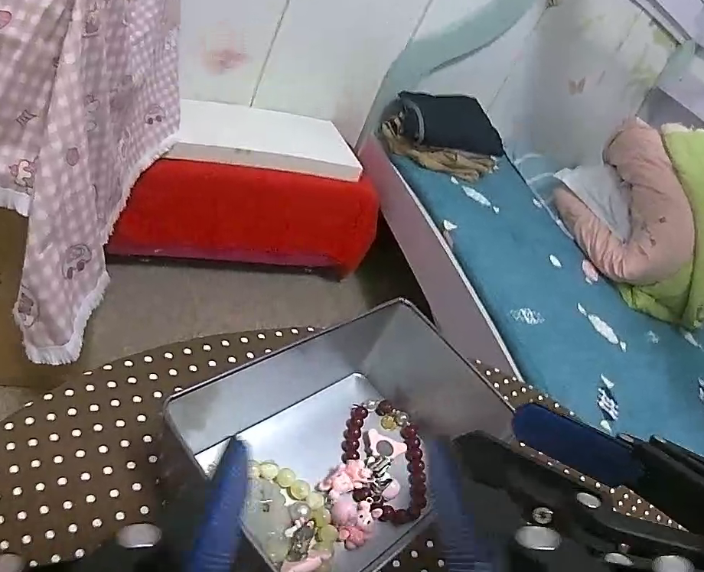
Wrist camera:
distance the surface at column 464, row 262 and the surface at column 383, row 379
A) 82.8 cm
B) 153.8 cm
A)
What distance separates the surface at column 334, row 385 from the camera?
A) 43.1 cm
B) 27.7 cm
B)
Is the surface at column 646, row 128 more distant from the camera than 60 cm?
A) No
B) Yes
B)
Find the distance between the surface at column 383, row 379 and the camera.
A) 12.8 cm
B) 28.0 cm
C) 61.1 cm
B)
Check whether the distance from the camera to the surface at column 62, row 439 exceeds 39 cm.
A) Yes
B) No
B)
